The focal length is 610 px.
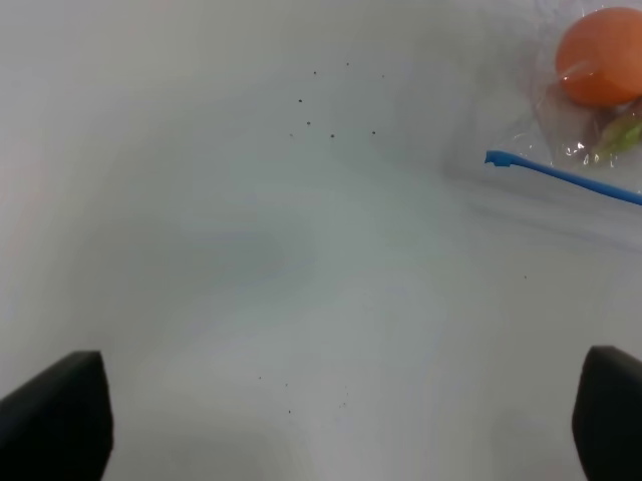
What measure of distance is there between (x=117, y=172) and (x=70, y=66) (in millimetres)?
104

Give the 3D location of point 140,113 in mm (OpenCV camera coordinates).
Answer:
(-133, -92, 457)

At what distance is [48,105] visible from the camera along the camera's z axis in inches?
18.16

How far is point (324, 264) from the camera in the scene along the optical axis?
1.340 ft

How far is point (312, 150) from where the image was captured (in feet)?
1.45

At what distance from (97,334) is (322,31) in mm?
280

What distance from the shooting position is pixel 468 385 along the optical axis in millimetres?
377

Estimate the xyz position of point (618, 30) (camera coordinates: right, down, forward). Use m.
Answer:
(0.192, -0.133, 0.396)

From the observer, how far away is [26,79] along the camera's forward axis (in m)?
0.47

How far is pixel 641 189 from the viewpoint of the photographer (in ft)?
1.39

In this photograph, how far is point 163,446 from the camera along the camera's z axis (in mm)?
368

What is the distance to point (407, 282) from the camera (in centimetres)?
40.2

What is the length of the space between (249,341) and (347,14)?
10.61 inches

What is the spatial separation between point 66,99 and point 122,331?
188 mm

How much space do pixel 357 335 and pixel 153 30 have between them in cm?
29.0

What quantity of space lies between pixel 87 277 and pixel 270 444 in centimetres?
16.4

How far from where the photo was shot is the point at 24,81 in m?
0.47

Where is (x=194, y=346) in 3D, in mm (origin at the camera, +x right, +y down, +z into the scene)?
(-80, 70, 390)
